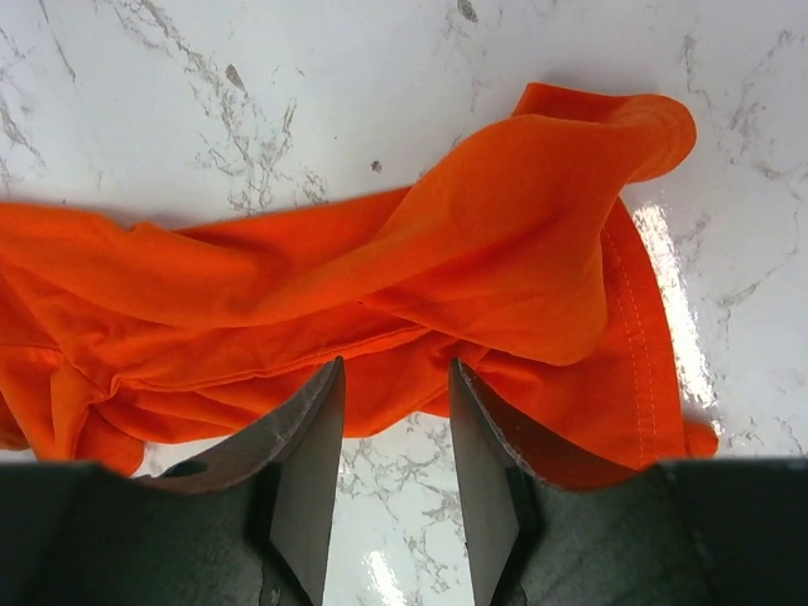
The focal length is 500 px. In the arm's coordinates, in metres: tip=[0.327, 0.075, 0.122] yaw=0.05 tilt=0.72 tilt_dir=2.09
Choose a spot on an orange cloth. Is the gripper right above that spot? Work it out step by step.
Orange cloth: pixel (506, 264)
Going straight down, the gripper lands at: (461, 312)
Offset right in the image ≈ 0.021 m
Offset up in the image ≈ 0.025 m
Image right, in the arm's axes = (cos(yaw), sin(yaw)) = (cos(0.05), sin(0.05)) = (0.999, 0.050)
Image up, in the arm's axes = (-sin(yaw), cos(yaw)) = (-0.050, 0.999)
Move = offset right × image right + offset up × image up = 0.021 × (0.999, 0.050) + 0.025 × (-0.050, 0.999) = (0.020, 0.026) m
Target = tip + move = (0.327, 0.075) + (0.020, 0.026) = (0.347, 0.101) m
Distance to move = √(0.020² + 0.026²) = 0.033 m
Lined up (within 0.02 m)? 0.033 ≥ 0.02, so no
